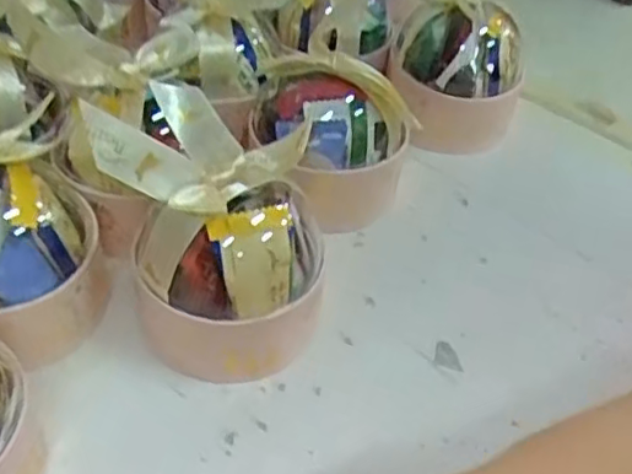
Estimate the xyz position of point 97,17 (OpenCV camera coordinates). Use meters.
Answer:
(-0.124, -0.124, 0.428)

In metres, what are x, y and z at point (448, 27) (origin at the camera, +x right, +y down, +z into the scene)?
(0.076, -0.119, 0.423)

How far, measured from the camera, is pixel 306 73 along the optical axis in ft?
1.223

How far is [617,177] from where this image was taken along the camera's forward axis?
45.2 cm

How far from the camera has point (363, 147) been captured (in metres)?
0.385

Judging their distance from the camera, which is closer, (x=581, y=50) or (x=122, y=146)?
(x=122, y=146)

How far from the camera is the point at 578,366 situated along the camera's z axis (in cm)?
35.1

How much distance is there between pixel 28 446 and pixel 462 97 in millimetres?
286

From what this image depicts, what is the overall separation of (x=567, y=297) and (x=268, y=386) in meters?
0.162

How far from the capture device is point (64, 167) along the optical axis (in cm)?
32.8

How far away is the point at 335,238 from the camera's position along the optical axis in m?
0.396

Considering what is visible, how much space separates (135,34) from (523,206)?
0.279 m

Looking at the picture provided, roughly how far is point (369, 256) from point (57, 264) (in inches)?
6.06

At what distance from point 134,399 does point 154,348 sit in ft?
0.080

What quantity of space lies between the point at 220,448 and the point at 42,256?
0.357ft

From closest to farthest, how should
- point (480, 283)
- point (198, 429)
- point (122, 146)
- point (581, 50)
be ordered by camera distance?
point (122, 146) → point (198, 429) → point (480, 283) → point (581, 50)

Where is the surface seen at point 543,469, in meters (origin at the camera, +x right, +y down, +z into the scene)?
(0.073, 0.074, 0.236)

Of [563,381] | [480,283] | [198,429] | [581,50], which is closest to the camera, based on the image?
[198,429]

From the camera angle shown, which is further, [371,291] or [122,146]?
[371,291]

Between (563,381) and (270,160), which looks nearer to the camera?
(270,160)

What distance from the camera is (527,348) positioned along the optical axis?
13.99 inches

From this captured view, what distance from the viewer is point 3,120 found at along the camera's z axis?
14.18 inches

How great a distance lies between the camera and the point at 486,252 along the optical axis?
39.7 cm
